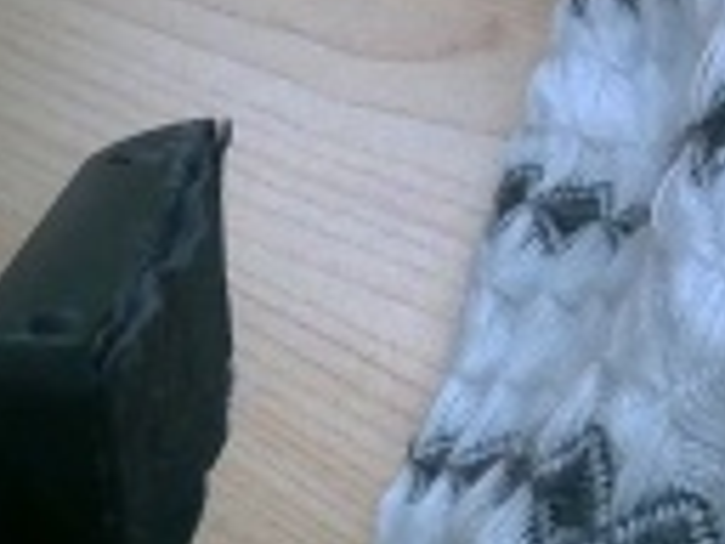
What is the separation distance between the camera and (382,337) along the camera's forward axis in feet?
0.58

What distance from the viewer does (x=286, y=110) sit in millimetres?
193

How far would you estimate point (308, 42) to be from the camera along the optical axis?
197 millimetres

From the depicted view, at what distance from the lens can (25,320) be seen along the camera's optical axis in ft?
0.24

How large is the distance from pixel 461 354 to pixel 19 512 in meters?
0.10

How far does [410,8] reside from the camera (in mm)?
193

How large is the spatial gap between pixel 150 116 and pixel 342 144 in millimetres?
34

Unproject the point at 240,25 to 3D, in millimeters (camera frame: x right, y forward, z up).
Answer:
(-20, 201, 41)

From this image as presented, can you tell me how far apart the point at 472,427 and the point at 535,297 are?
1.8cm

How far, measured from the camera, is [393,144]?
0.610 ft

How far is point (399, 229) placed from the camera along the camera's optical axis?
7.13 inches

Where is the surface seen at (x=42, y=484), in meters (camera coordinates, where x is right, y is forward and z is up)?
(-0.018, 0.072, -0.012)

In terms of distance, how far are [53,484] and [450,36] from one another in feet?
0.43

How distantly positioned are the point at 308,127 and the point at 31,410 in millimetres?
125

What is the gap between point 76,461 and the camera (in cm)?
7.2

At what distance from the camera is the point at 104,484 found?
0.237 ft

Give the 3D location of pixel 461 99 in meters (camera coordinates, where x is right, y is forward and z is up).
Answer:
(0.015, 0.185, 0.026)
